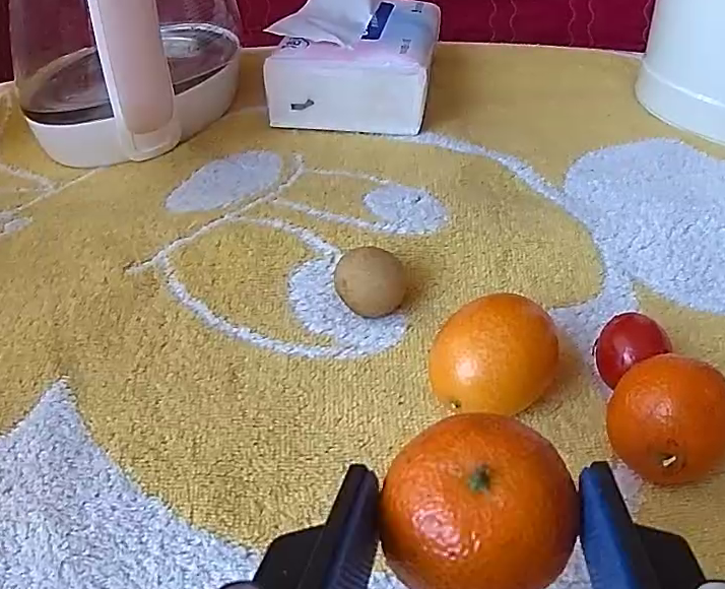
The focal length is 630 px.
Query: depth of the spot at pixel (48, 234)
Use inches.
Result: 11.2
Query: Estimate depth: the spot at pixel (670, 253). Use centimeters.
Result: 25.7
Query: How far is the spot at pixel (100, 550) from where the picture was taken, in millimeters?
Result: 164
